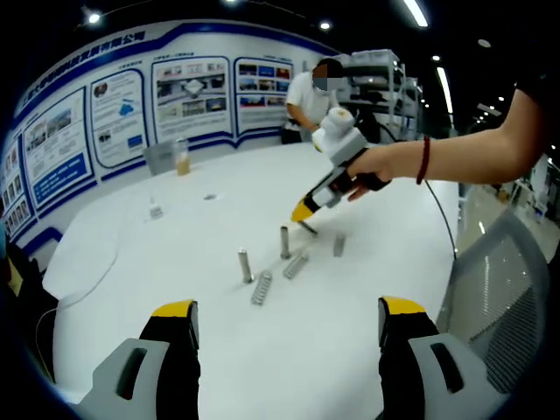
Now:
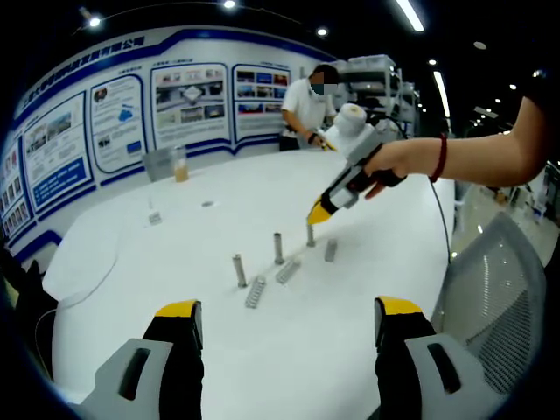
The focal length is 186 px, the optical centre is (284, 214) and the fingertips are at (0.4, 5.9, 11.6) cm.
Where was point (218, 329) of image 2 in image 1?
[222, 327]
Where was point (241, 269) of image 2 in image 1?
[246, 263]
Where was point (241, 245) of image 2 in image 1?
[245, 240]
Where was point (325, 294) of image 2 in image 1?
[333, 290]
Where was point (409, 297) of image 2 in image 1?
[412, 297]
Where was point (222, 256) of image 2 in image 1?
[226, 251]
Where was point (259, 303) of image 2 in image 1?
[265, 299]
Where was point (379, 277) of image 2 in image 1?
[385, 274]
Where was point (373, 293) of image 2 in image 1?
[378, 291]
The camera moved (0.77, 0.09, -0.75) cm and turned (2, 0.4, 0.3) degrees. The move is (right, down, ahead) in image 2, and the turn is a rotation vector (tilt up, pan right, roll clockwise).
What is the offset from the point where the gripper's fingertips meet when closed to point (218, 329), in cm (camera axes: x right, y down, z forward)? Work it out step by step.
Match in image 1: (222, 327)
Lens distortion: too large to triangulate
Depth by eye ≈ 19.4 cm
Right of the camera ≈ -8.5 cm
Down from the camera ≈ 14.7 cm
Offset = (right, down, depth) − fingertips = (-8.5, 14.7, 19.4) − (0.4, 5.9, 11.6) = (-8.9, 8.8, 7.8) cm
Between the fingers? no
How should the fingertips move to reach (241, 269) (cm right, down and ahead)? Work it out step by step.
Match in image 1: (246, 263)
Lens distortion: small
Corrected for the turn = (246, 263) rotated by (-2, -0.4, -0.3) degrees = (245, 270)
Disparity in x = 245 − 241 = 4 px, too small to triangulate
Depth by eye ≈ 24.6 cm
Right of the camera ≈ -6.1 cm
Down from the camera ≈ 7.6 cm
Offset = (right, down, depth) − fingertips = (-6.1, 7.6, 24.6) − (0.4, 5.9, 11.6) = (-6.5, 1.7, 13.0) cm
Between the fingers? no
